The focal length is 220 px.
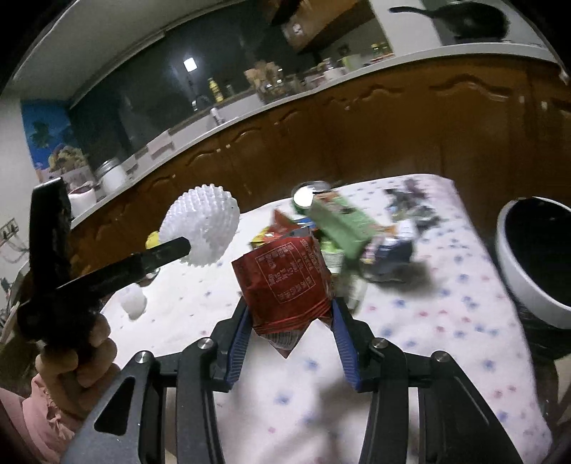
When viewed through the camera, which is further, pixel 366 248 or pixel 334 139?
pixel 334 139

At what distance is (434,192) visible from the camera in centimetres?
30.4

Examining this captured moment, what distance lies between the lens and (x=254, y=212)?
1.689 ft

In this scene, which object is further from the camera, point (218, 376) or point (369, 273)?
point (369, 273)

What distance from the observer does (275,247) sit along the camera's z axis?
107 mm

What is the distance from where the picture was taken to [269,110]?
4.060 feet

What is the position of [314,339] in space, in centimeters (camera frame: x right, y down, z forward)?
(2.5, 9.1, 19.8)

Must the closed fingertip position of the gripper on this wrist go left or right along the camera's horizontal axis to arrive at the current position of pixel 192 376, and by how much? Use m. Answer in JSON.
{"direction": "left", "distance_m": 0.033}

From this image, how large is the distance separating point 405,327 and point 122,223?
1.379m

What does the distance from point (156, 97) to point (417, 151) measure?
221.6cm

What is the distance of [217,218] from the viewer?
187mm

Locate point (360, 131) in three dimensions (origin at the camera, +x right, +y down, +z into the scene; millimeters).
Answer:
(380, -611, 1020)

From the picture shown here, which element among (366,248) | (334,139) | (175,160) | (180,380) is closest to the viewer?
(180,380)

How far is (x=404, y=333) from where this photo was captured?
163mm

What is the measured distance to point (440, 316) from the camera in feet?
0.517

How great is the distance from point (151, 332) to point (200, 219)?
0.262m

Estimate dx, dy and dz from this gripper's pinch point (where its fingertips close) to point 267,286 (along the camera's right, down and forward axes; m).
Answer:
(-0.012, -0.017, -0.027)

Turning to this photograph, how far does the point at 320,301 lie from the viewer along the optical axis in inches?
4.11

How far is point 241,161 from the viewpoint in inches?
53.33

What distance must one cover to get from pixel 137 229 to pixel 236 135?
0.880m

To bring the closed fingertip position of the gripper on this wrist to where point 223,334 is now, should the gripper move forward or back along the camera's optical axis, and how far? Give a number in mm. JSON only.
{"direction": "back", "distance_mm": 45}

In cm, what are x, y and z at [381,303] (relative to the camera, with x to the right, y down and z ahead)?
(9.2, 5.8, 20.0)

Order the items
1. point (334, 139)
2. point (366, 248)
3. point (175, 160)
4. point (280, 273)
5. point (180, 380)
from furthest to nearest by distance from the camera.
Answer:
point (334, 139) → point (175, 160) → point (366, 248) → point (280, 273) → point (180, 380)

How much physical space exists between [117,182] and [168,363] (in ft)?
5.921

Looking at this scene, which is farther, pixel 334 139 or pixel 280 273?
pixel 334 139

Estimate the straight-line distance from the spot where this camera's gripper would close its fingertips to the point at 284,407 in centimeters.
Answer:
10.4

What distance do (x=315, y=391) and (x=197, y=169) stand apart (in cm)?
145.0
